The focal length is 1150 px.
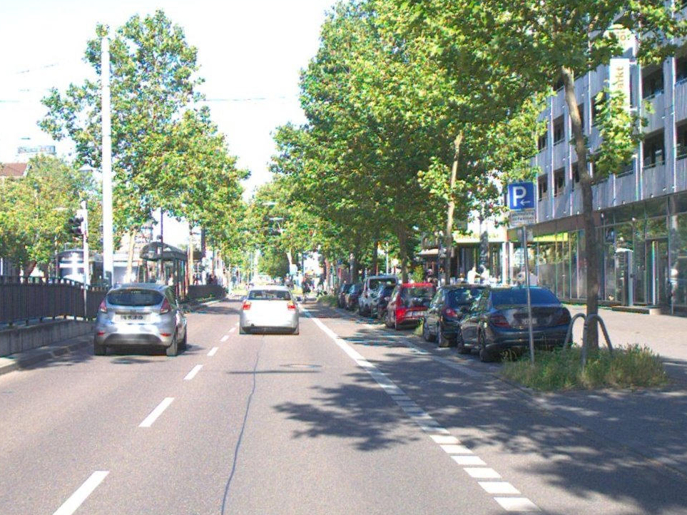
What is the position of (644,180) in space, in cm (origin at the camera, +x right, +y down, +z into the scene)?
(1297, -319, 5024)

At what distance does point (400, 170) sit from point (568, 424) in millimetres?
28436

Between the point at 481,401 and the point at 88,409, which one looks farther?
the point at 481,401

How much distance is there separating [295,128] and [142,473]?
113ft

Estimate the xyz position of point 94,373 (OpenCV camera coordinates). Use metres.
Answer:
(-4.00, 1.78, 18.32)

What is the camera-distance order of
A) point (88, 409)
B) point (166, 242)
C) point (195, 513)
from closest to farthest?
point (195, 513)
point (88, 409)
point (166, 242)

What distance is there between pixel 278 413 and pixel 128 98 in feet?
115

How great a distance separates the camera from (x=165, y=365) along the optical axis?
20.2m

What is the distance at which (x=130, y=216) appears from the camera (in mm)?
46775

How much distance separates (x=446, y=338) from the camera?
28.0m

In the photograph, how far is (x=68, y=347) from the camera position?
24.1 metres

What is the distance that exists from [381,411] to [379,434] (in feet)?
7.55

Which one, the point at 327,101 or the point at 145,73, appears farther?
the point at 145,73

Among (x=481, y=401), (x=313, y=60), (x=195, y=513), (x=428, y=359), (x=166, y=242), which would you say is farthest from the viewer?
(x=166, y=242)

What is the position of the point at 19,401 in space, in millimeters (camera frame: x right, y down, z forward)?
(-3918, 1663, 13763)

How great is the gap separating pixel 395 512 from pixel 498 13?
458 inches

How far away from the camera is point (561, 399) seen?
15.3 m

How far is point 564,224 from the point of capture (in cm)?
5531

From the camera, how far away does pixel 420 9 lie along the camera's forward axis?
17.6 metres

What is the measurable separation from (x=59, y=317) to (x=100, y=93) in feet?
65.9

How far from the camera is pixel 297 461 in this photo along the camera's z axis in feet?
31.5

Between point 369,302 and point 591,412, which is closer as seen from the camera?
point 591,412

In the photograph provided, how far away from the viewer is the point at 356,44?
134 feet
